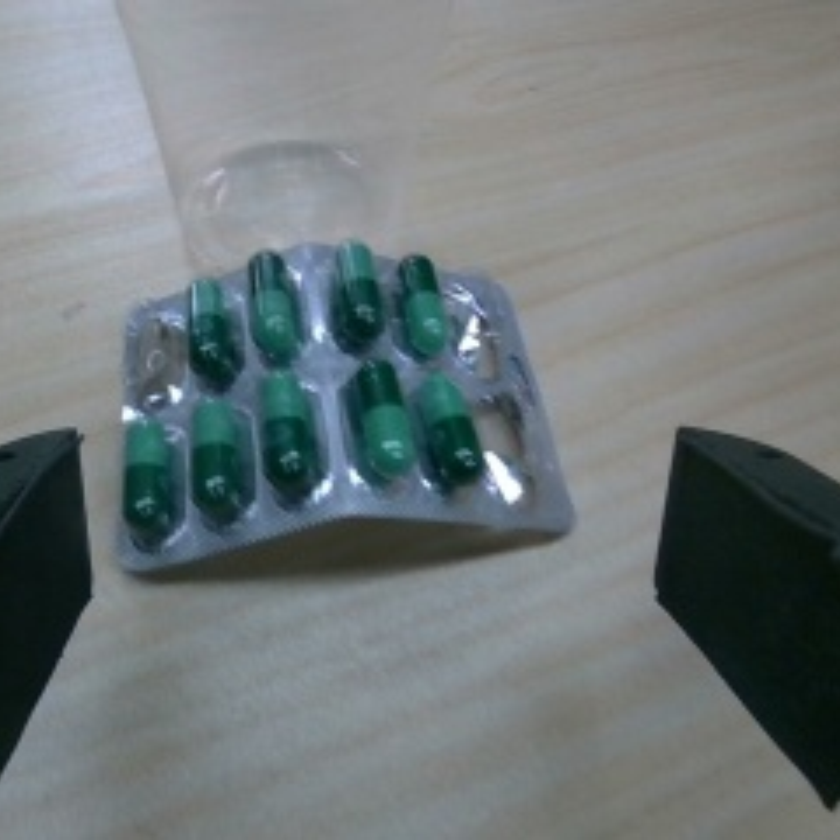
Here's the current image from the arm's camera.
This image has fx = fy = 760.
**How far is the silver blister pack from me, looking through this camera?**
approx. 4.9 inches

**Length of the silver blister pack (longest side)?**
approx. 3.0 inches

